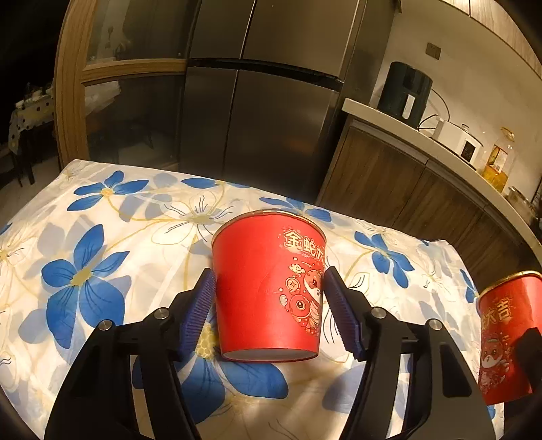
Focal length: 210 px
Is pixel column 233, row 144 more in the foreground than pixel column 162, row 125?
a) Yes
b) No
a

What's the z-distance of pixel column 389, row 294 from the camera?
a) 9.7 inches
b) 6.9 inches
b

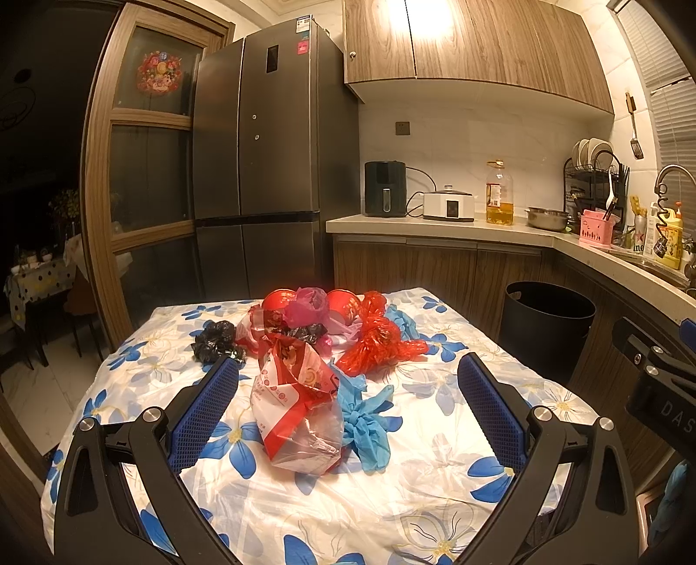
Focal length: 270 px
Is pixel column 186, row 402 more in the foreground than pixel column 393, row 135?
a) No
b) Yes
b

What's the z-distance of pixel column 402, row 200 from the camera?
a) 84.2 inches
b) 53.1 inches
b

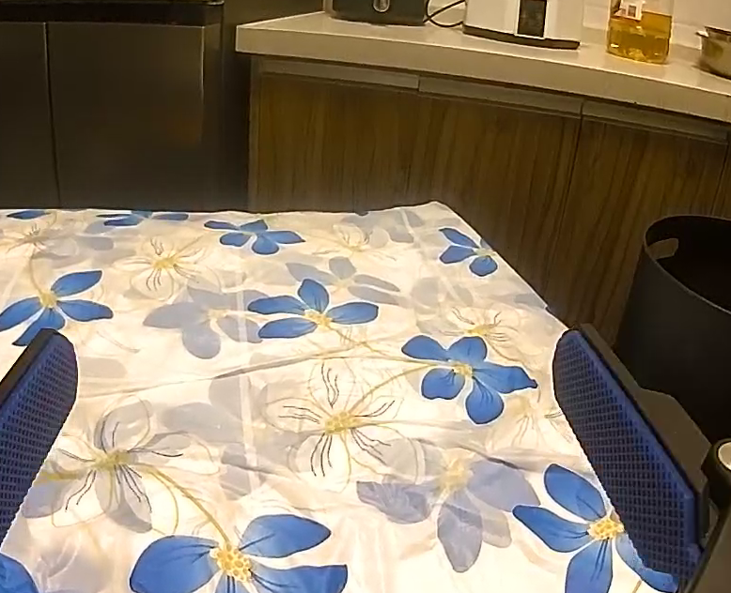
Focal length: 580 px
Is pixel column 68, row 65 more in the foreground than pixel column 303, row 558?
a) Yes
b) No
b

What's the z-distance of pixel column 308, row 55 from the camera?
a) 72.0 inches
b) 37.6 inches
b

